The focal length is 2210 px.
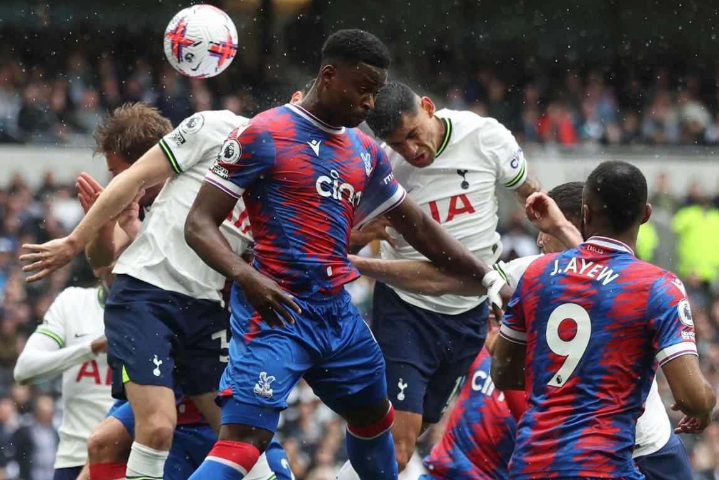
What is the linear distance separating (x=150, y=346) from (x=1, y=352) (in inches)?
608

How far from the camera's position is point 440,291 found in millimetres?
12343

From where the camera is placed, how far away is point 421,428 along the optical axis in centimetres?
1335

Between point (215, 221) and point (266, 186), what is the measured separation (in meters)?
0.30

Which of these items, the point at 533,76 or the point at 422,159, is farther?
the point at 533,76

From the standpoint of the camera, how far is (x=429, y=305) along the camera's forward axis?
521 inches

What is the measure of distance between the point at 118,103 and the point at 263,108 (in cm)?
826

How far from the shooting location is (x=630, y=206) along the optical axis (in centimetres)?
885

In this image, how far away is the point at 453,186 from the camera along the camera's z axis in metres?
13.2

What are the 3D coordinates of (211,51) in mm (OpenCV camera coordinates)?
(-855, -1091, 12774)

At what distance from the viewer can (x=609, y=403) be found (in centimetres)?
855

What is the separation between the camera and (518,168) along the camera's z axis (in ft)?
43.3

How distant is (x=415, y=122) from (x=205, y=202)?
3.20m

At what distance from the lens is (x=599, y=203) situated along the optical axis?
8.94 meters

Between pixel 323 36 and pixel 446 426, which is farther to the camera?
pixel 323 36

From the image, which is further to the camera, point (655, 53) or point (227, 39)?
point (655, 53)

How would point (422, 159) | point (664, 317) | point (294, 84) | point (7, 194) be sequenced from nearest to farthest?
point (664, 317) < point (422, 159) < point (7, 194) < point (294, 84)

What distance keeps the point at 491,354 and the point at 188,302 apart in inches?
65.4

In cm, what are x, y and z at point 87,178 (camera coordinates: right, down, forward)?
(-149, -34, 1207)

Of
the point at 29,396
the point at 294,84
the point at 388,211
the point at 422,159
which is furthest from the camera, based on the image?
the point at 294,84

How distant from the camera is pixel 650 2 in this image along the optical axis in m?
48.3

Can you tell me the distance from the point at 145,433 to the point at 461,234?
2.97 m

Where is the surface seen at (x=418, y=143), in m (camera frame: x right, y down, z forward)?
(0.33, -0.54, 12.37)
